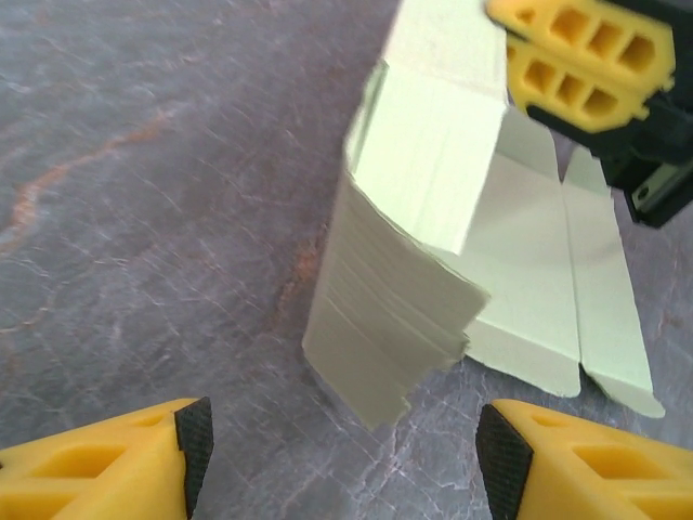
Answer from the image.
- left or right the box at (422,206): Right.
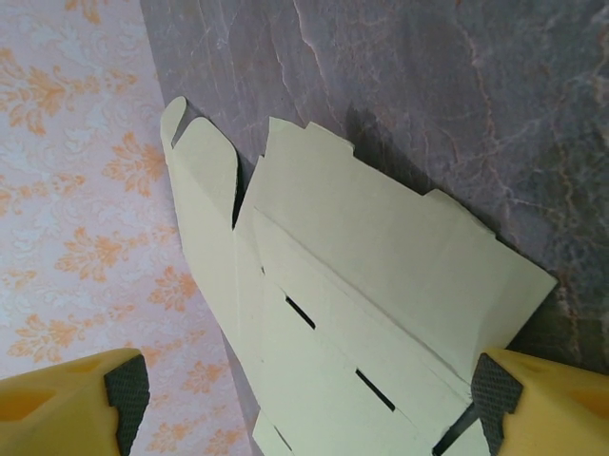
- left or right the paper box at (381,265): Right.
